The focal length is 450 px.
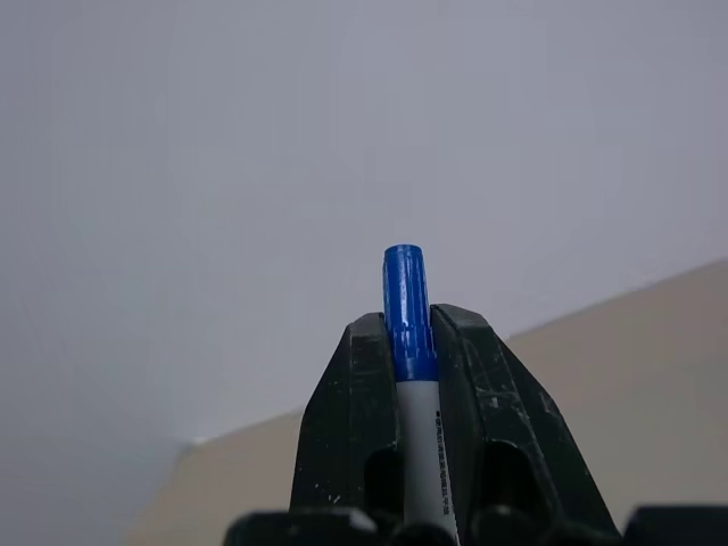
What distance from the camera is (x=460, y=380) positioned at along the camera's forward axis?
0.070m

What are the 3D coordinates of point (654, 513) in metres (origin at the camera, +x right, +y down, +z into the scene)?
(0.031, 0.026, 0.048)

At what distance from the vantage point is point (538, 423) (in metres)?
0.062

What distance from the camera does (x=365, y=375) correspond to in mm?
72

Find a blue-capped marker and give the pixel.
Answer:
(406, 311)

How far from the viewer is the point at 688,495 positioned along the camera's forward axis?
28.7cm

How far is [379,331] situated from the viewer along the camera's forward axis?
0.087m

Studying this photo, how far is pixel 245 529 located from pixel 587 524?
0.135 ft

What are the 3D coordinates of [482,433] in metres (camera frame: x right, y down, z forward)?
(0.016, 0.021, 0.060)

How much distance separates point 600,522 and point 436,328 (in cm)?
4.4

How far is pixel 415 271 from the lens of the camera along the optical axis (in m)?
0.100

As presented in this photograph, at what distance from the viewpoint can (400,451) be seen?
6.1cm

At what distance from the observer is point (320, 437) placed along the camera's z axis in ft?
0.206
